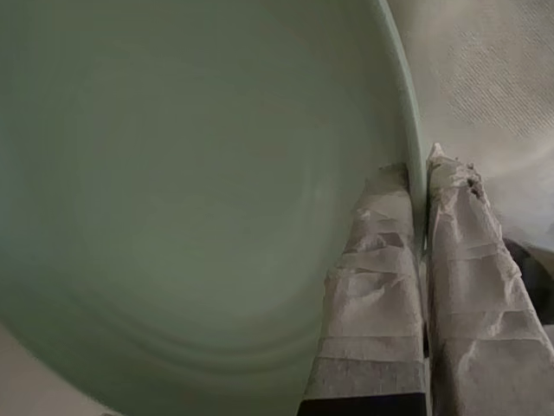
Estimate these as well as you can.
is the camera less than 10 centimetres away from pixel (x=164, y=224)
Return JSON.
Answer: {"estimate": false}
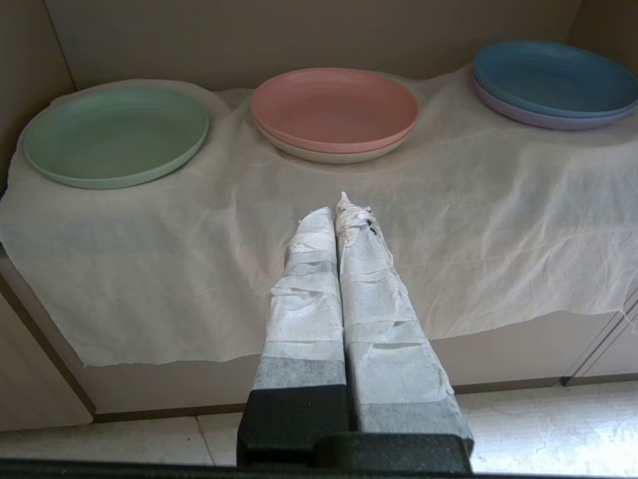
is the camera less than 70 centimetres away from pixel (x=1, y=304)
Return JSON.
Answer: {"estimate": true}
